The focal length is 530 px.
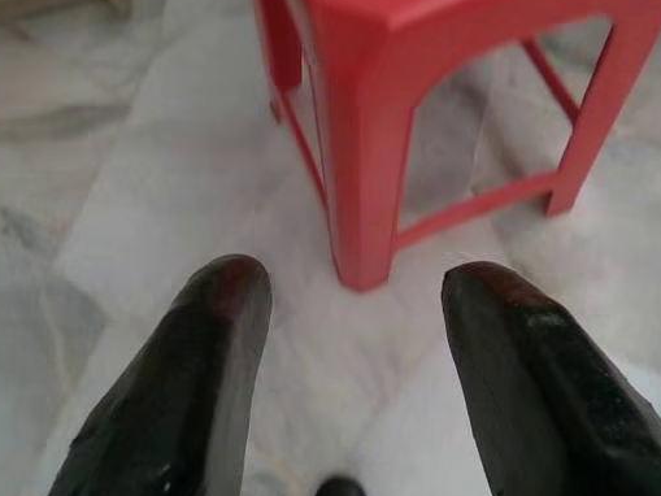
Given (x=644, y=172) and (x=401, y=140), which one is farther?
(x=644, y=172)

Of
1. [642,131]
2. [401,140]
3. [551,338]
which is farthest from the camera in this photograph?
[642,131]

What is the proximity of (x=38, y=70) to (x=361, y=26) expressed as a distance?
2.605 feet

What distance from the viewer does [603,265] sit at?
2.240 feet

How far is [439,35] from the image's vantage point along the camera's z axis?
30.5 cm

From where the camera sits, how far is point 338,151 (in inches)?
16.11

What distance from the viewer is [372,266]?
2.050 ft

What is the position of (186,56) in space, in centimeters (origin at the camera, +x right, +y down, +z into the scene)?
(-23.6, -31.4, 86.1)

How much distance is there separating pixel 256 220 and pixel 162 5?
42.8 centimetres

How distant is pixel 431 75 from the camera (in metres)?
0.34

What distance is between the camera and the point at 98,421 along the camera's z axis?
0.199 feet

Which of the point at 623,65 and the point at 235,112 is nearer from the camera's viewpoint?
the point at 623,65

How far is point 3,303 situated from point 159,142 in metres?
0.33

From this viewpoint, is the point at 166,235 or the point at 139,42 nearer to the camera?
the point at 166,235

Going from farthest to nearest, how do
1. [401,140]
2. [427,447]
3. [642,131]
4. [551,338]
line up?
[642,131] > [427,447] > [401,140] > [551,338]

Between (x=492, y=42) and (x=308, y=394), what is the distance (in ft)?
1.61

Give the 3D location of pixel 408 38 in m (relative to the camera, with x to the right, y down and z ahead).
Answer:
(0.044, -0.120, 0.299)

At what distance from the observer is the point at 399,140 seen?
0.40 meters

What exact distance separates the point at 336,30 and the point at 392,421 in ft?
1.63

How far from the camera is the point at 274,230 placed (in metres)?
0.76

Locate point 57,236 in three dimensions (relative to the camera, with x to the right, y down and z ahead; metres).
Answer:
(-0.414, -0.017, 0.800)

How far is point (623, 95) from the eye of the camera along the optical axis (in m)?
0.48
